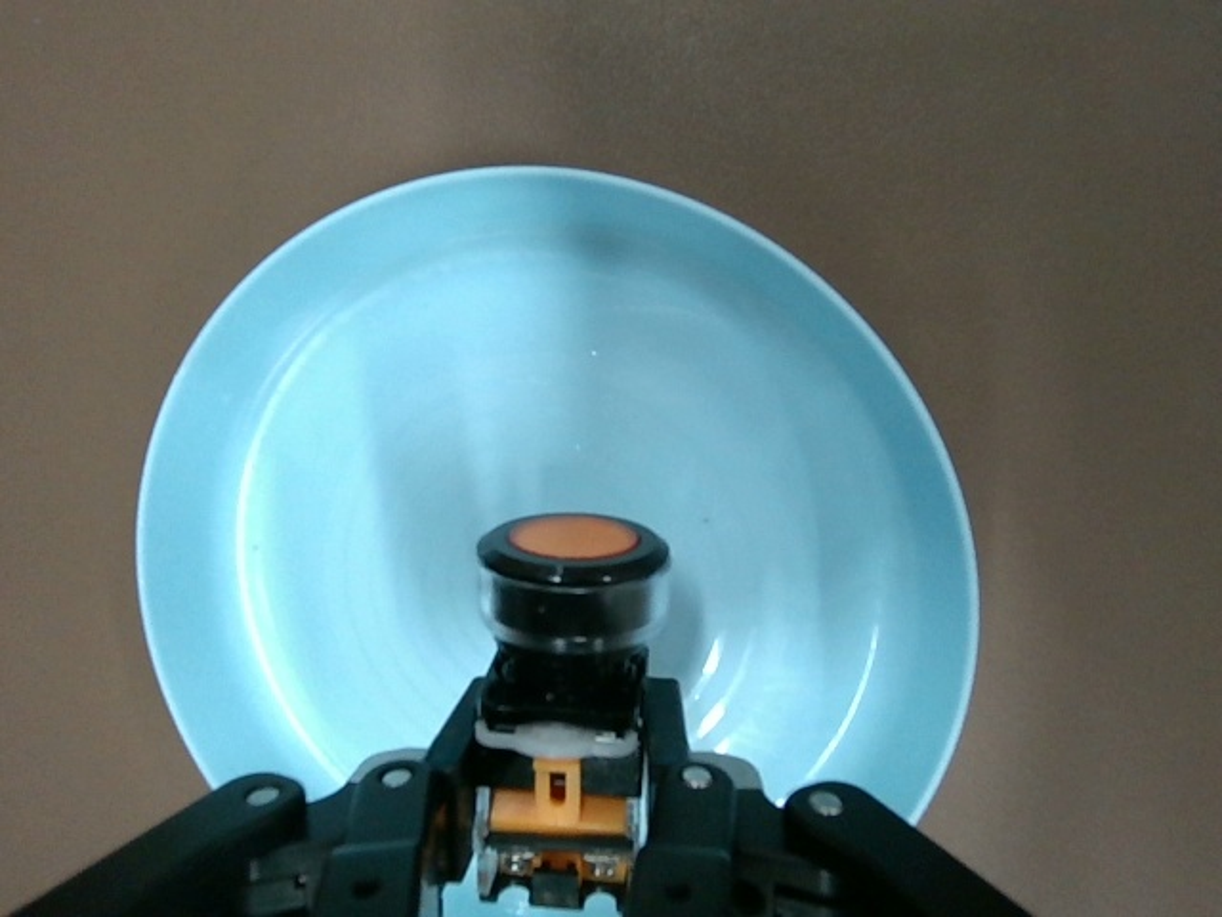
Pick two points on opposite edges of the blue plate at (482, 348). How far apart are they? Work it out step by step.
Actual size ≈ 17.6 cm
Edge pixels: (146, 471), (962, 502)
Size in the image = √((962 - 146)² + (502 - 471)²) = 817 px
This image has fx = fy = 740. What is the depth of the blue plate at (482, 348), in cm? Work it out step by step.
Depth = focal length × actual size / size in the image = 740 × 17.6 / 817 = 15.9 cm
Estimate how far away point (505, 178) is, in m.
0.144
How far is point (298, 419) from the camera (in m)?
0.174
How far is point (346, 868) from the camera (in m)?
0.089
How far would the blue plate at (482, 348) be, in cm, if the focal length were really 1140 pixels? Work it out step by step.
Depth = focal length × actual size / size in the image = 1140 × 17.6 / 817 = 24.6 cm
